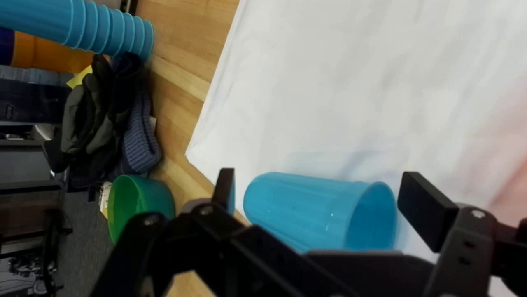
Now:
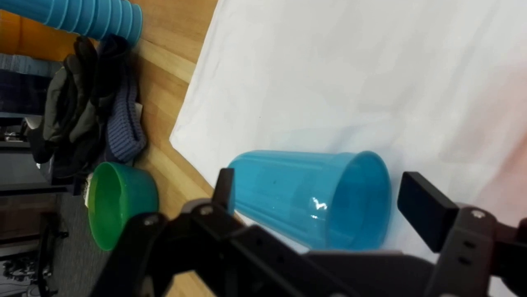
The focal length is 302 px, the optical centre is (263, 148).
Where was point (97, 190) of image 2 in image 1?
[115, 201]
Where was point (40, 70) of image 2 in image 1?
[50, 79]
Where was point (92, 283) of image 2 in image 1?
[98, 278]
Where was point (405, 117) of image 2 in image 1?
[410, 147]
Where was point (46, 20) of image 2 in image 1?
[64, 41]
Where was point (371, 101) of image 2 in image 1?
[379, 130]
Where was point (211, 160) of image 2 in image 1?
hidden
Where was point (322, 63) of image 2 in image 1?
[333, 92]
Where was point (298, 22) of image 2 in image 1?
[309, 52]
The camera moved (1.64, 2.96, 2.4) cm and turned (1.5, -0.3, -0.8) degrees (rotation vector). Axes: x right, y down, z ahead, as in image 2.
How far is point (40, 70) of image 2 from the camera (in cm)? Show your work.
In image 1: (50, 79)
Lens distortion: small
Without the rotation = (50, 79) rotated by (-1.5, 0.3, 0.8) degrees = (54, 85)
Disparity in y = 85 − 70 = 15 px
Pixels from centre = 85 − 148 = -63 px
Depth = (focal length × move down − pixels from centre × move ahead) ÷ disparity = (302 × 2.96 − (-63) × 2.4) ÷ 15 = (893.92 − (-151.2)) ÷ 15 = 1045.12 ÷ 15 = 69.7 cm
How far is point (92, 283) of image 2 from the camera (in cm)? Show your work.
In image 1: (98, 278)
Lens distortion: small
Without the rotation = (98, 278) rotated by (-1.5, 0.3, 0.8) degrees = (96, 285)
Disparity in x = 96 − 92 = 4 px, too small to triangulate
Estimated depth ≈ 254.2 cm
